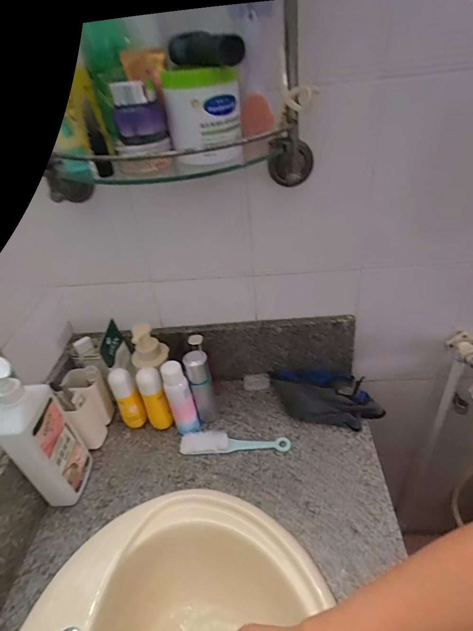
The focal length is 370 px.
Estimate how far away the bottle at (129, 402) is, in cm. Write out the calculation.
Edge pixels: (115, 367), (139, 428)
Physical span parallel to the image plane ≈ 12.9 cm
Apparent span = sqrt((139 - 115)^2 + (428 - 367)^2) = 66 px
Distance = focal length * physical span / apparent span = 370 * 12.9 / 66 = 72.3 cm
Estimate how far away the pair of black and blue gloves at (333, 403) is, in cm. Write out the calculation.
Edge pixels: (271, 386), (383, 408)
Physical span parallel to the image plane ≈ 23.3 cm
Apparent span = sqrt((383 - 271)^2 + (408 - 386)^2) = 114 px
Distance = focal length * physical span / apparent span = 370 * 23.3 / 114 = 75.6 cm
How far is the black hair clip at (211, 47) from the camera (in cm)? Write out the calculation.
Edge pixels: (167, 50), (245, 48)
Physical span parallel to the image plane ≈ 9.0 cm
Apparent span = sqrt((245 - 167)^2 + (50 - 48)^2) = 78 px
Distance = focal length * physical span / apparent span = 370 * 9.0 / 78 = 42.7 cm
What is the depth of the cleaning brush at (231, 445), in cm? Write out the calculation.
Edge pixels: (179, 443), (289, 439)
Physical span parallel to the image plane ≈ 20.6 cm
Apparent span = sqrt((289 - 179)^2 + (443 - 439)^2) = 110 px
Distance = focal length * physical span / apparent span = 370 * 20.6 / 110 = 69.3 cm
